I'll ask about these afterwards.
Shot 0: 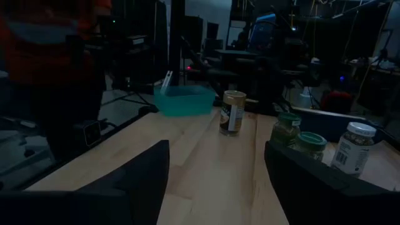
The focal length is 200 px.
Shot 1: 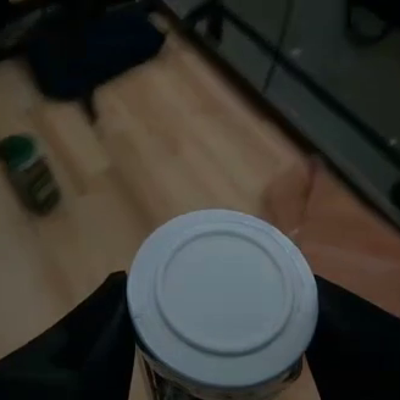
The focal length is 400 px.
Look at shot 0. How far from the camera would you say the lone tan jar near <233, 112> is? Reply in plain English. From where the picture was taken, the lone tan jar near <233, 112> is about 52.1 cm away.
